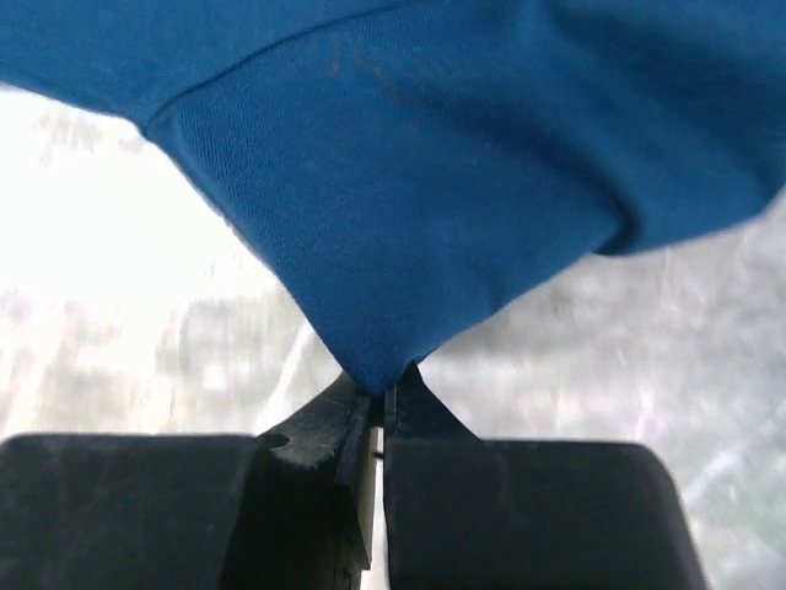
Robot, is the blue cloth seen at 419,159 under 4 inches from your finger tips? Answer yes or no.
Yes.
